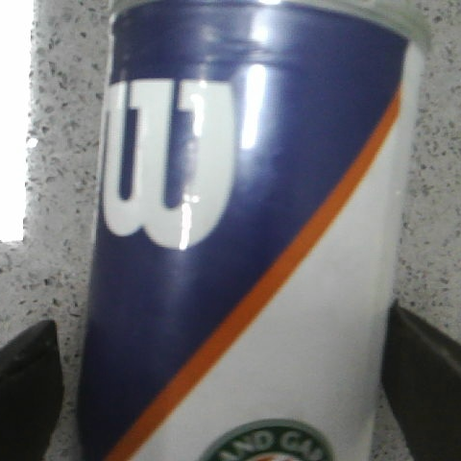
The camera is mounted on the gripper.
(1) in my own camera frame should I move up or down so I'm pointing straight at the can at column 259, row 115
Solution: Up
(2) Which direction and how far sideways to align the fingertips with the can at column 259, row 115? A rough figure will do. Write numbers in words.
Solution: Five millimetres right
